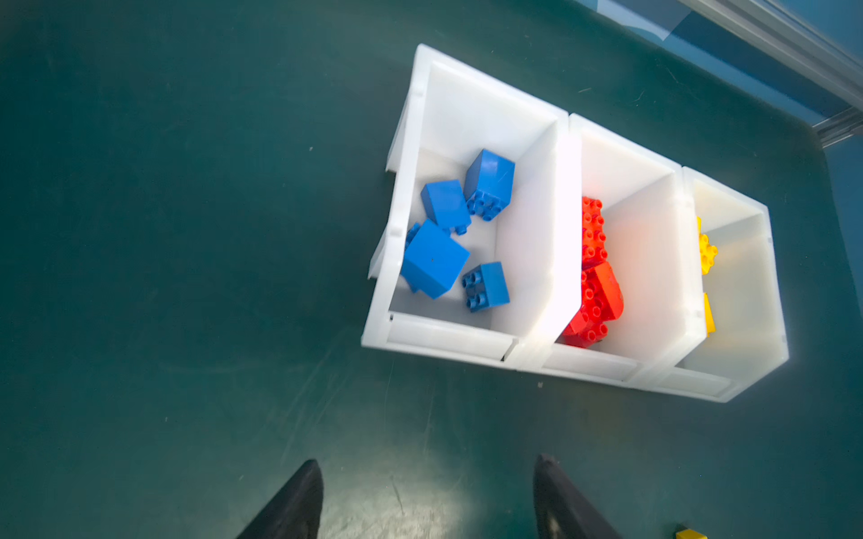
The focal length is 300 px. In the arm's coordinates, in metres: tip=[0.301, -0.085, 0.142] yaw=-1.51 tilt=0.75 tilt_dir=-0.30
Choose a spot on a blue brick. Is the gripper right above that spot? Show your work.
Blue brick: at (492, 171)
Going straight down, the gripper lands at: (366, 404)
Error right in the image ≈ 0.093 m
Error up in the image ≈ 0.172 m
Image right, in the arm's axes = (cos(yaw), sin(yaw)) = (cos(-1.51), sin(-1.51)) = (0.061, -0.998)
Image up, in the arm's axes = (-sin(yaw), cos(yaw)) = (0.998, 0.061)
Move = error right × image right + error up × image up = 0.093 × (0.061, -0.998) + 0.172 × (0.998, 0.061) = (0.177, -0.082) m
New position = tip + move = (0.301, -0.085) + (0.177, -0.082) = (0.478, -0.167) m
Distance to move = √(0.177² + (-0.082)²) = 0.195 m
Lined up (within 0.02 m)? 0.195 ≥ 0.02, so no
